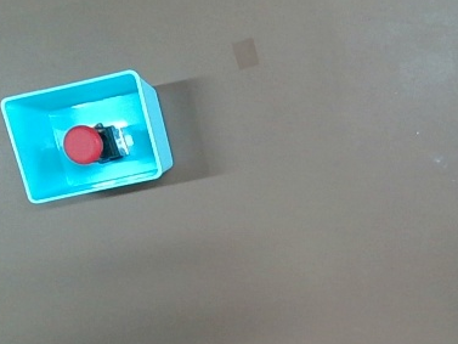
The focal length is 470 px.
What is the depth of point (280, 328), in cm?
57.3
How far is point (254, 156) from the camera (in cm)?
53.9
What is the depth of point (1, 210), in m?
0.556
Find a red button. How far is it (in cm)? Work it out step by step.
Location: (83, 145)
Endpoints: (63, 144), (102, 144)
Apparent size = 102 - 63 = 39 px
Real size ≈ 3.9 cm
Depth = focal length × real size / apparent size = 470 × 3.9 / 39 = 47.0 cm
